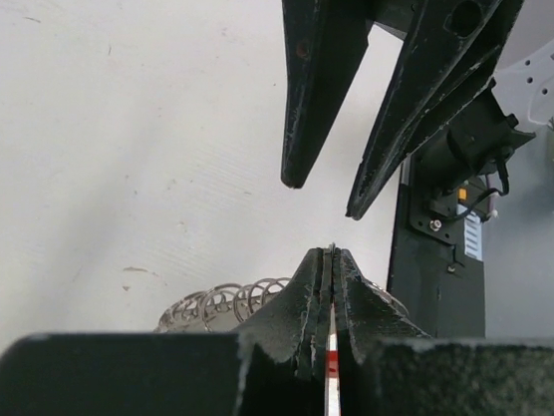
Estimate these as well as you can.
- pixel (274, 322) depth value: 8.4 cm
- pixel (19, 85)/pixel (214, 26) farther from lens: Pixel (214, 26)
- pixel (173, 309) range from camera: 36.1 cm
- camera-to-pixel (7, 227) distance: 35.5 cm
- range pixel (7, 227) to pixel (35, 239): 2.1 cm
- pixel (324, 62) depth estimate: 14.7 cm
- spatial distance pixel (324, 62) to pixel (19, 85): 36.1 cm
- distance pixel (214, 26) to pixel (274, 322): 50.9 cm
